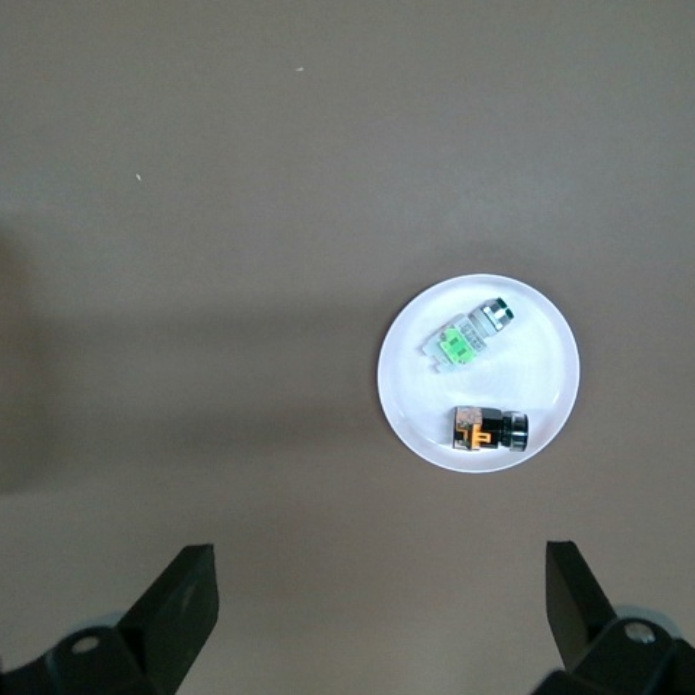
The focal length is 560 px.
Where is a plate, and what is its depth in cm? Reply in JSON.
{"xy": [537, 364], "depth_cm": 52.1}
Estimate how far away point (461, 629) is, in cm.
56.7
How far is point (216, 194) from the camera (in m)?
0.486
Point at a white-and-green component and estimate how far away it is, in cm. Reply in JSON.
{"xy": [459, 346], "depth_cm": 48.9}
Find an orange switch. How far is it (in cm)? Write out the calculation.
Location: (488, 429)
Edges: (454, 427), (528, 431)
Size in the image = sqrt((528 - 454)**2 + (431 - 427)**2) = 74 px
Physical size ~ 6.5 cm
Depth = focal length * physical size / size in the image = 560 * 6.5 / 74 = 49.2 cm
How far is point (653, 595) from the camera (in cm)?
57.1
